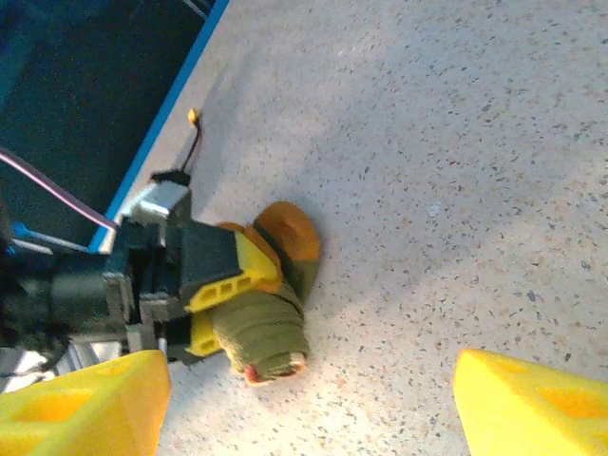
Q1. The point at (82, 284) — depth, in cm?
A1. 21

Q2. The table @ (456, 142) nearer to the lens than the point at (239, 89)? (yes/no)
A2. yes

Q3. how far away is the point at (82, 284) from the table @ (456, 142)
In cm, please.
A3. 24

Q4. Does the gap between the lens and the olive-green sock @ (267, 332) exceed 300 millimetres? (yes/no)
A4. no

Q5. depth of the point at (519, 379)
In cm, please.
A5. 7

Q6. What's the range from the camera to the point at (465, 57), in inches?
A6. 10

